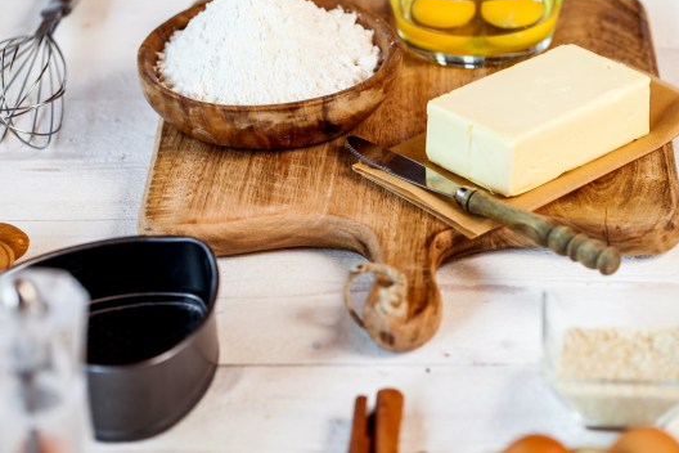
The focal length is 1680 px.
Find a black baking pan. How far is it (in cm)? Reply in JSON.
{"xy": [145, 330], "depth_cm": 81.8}
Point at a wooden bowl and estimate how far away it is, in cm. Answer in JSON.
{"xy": [279, 115], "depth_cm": 92.5}
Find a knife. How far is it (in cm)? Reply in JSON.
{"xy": [490, 207], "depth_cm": 86.9}
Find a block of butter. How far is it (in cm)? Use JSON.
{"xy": [536, 120], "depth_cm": 89.7}
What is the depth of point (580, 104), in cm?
91.0
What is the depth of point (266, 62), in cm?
94.6
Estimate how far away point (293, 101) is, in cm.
93.7
